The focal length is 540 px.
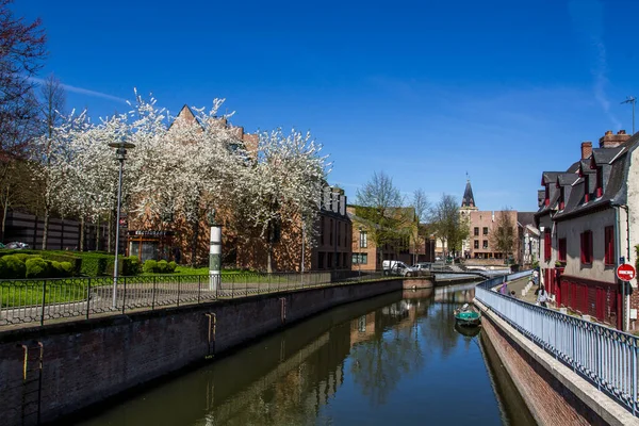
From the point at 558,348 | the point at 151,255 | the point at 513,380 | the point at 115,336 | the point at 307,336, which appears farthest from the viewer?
the point at 151,255

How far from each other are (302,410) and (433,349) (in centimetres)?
1247

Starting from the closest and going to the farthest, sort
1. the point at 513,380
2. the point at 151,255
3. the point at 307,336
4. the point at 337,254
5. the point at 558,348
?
the point at 558,348, the point at 513,380, the point at 307,336, the point at 151,255, the point at 337,254

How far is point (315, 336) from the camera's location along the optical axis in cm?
2911

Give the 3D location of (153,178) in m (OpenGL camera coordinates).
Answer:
(-11.87, 2.48, -38.47)

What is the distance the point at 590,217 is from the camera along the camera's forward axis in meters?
22.2

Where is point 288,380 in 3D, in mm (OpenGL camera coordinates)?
(-1118, -5972, -19109)

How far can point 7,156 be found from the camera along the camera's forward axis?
72.9 ft

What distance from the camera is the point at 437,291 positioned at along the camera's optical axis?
6606cm

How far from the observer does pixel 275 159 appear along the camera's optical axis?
137 ft

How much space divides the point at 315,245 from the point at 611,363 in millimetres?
39175

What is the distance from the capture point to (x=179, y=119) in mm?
42969

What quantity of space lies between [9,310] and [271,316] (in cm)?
1643

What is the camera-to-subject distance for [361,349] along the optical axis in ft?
85.0

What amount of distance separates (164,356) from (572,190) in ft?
71.3

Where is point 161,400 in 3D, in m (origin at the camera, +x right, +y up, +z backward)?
(-4.44, -5.28, -15.07)

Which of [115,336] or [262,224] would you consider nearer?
[115,336]

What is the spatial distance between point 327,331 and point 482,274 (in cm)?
4850

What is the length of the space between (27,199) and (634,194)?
4055 centimetres

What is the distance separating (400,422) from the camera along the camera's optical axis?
1453cm

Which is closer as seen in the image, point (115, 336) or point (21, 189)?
point (115, 336)

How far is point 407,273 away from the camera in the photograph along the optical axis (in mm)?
66000
